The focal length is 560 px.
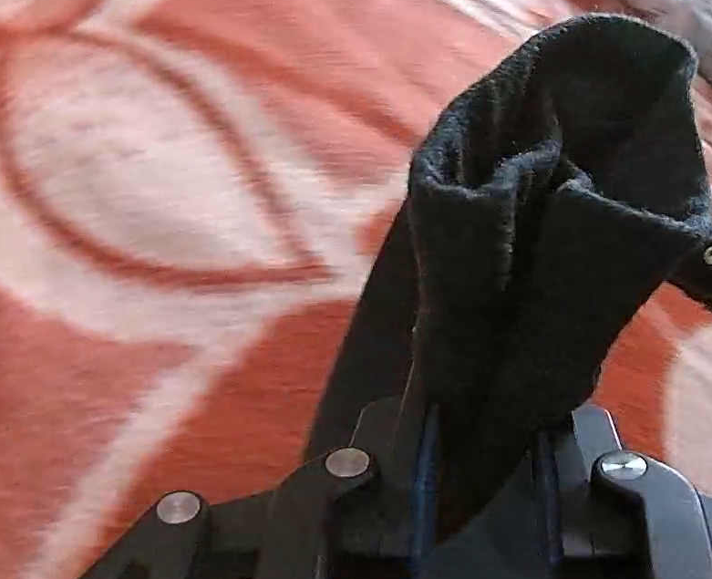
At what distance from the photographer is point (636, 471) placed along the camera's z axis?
77mm

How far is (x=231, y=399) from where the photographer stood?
272mm

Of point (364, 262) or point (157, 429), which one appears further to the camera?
point (364, 262)

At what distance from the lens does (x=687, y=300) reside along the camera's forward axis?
0.475 m

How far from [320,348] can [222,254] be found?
75 mm

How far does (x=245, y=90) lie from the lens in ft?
1.236

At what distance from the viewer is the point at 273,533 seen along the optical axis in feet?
0.237

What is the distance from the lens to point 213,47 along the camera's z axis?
381 millimetres

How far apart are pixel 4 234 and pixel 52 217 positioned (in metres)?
0.030

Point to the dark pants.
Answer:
(547, 238)

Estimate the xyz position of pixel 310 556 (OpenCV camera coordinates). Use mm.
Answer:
(-7, 35, 68)

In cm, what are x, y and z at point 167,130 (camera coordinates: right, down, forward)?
(-12.3, -9.4, 33.3)

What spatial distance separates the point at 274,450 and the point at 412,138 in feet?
0.875

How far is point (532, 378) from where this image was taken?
100mm

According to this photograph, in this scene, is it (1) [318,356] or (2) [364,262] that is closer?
(1) [318,356]

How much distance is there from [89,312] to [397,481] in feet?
0.734

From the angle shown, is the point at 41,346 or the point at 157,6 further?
the point at 157,6

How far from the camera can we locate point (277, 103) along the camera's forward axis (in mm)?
383
